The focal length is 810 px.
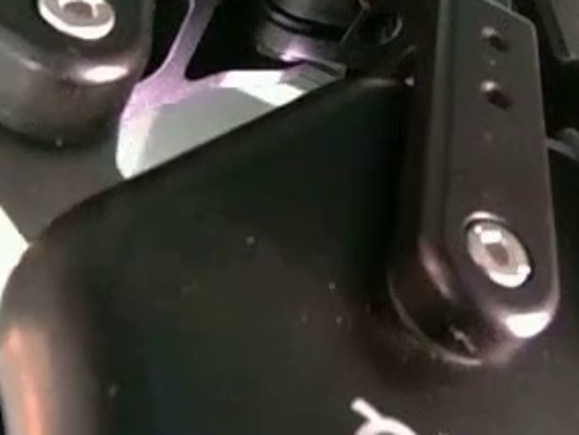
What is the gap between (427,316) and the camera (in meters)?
0.061

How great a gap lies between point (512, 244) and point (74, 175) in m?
0.040

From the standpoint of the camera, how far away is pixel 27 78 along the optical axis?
7.0cm

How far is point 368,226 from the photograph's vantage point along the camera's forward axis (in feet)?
0.223

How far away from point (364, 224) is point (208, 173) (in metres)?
0.014

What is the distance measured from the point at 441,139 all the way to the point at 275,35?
41 mm

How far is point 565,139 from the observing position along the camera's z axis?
89 mm

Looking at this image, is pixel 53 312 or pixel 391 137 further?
pixel 391 137

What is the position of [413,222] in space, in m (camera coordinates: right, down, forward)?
(0.010, 0.000, 0.064)

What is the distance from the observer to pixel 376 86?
0.083 meters

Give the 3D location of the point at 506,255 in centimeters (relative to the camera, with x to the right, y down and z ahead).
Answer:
(1.7, 0.3, 6.4)

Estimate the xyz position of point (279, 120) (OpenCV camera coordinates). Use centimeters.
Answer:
(-0.1, -0.9, 7.5)

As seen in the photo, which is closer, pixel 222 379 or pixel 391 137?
pixel 222 379

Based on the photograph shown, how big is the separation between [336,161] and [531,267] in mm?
19

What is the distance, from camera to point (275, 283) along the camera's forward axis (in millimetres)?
61

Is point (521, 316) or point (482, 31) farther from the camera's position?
point (482, 31)

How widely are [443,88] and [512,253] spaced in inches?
0.75

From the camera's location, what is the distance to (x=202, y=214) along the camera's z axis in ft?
0.207

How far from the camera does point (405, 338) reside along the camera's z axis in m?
0.062

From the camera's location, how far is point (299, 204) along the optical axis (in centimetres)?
6.7
